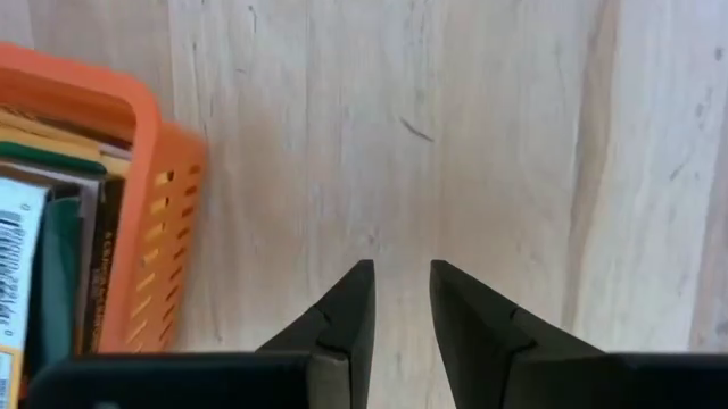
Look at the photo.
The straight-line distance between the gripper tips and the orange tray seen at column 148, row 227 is 6.8 cm.
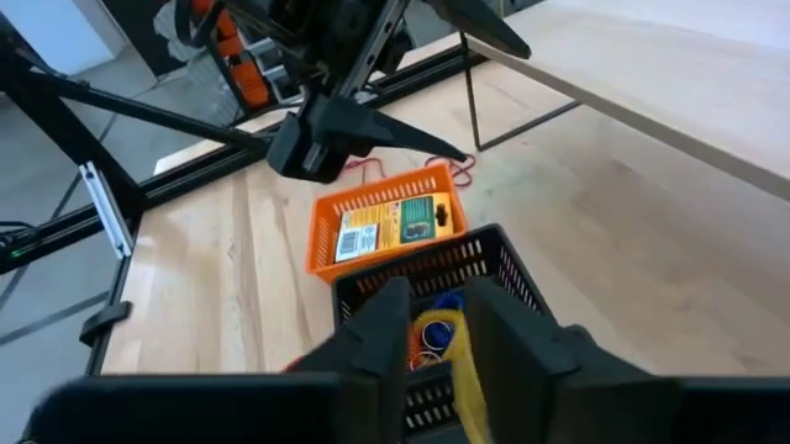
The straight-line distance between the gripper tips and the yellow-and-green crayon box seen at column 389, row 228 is 28.7 cm.
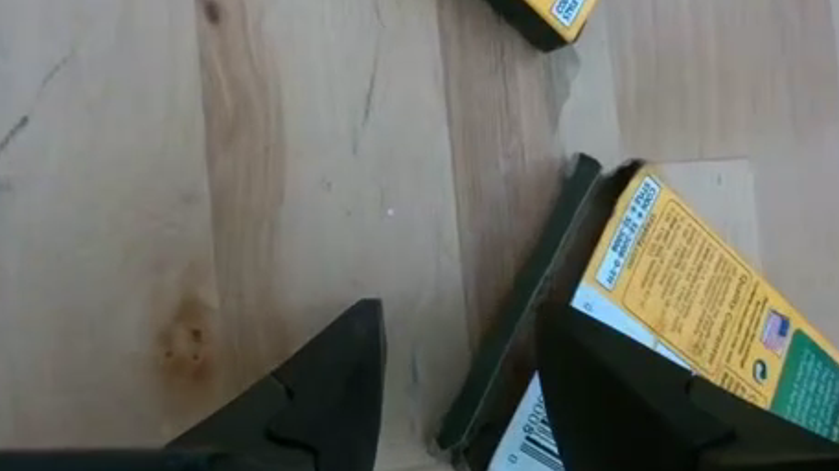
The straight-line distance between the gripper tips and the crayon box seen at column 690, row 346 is 5.6 cm.
